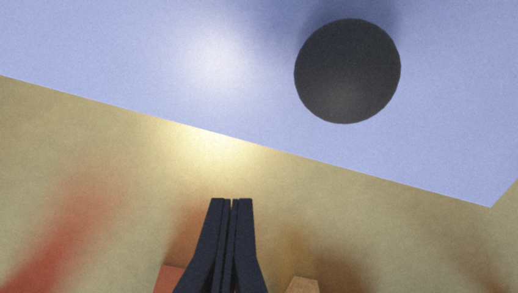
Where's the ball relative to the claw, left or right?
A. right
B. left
A
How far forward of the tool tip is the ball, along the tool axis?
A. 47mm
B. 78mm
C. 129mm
B
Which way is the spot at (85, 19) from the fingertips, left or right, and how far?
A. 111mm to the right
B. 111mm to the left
B
